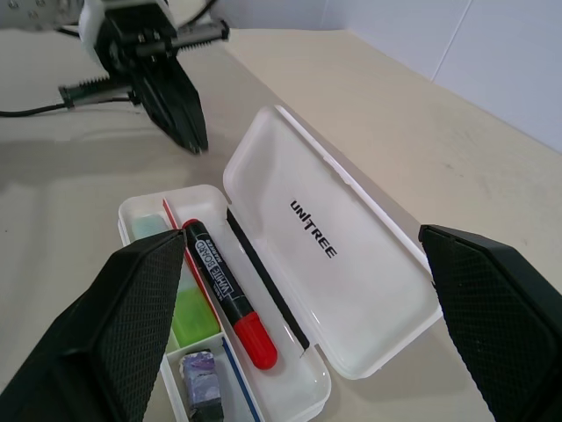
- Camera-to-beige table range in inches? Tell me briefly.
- Maybe 19.8 inches.
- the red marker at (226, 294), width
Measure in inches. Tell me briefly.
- The red marker at (226, 294): about 0.6 inches.
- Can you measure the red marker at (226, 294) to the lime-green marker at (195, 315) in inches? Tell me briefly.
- About 1.0 inches.
